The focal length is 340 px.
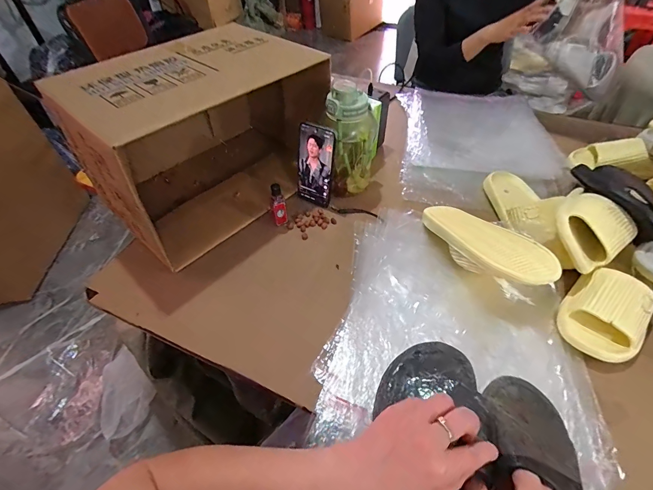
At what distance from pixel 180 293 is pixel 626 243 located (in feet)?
2.309

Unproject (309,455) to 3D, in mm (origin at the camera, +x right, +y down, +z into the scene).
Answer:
(-16, 196, 319)

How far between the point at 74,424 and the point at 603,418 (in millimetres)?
1376

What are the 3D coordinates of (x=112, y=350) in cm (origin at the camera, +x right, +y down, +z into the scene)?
(-75.8, 37.4, 120.9)

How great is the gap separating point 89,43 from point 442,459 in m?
1.913

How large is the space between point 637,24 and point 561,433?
8.194 ft

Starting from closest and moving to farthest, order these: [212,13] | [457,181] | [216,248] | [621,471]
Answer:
[621,471], [216,248], [457,181], [212,13]

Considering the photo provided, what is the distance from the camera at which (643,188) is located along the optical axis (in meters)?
0.561

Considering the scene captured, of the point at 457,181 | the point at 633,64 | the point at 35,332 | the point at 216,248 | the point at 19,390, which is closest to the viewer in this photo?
the point at 216,248

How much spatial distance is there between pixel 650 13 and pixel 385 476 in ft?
9.073

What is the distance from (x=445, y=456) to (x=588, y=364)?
0.320 m

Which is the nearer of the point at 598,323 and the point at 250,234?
the point at 598,323

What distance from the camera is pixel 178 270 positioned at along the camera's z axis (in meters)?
0.585

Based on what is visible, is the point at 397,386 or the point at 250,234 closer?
the point at 397,386

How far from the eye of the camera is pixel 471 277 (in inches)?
21.62

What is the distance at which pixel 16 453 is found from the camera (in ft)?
3.404

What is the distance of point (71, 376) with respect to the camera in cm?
119.4

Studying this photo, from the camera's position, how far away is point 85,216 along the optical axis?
5.668 ft

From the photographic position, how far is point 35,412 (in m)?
1.042

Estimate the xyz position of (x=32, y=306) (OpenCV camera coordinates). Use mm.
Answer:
(-1254, 263, 1457)

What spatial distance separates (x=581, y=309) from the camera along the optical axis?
1.610ft

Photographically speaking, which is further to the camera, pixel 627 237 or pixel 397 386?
pixel 627 237

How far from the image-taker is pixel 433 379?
1.239ft
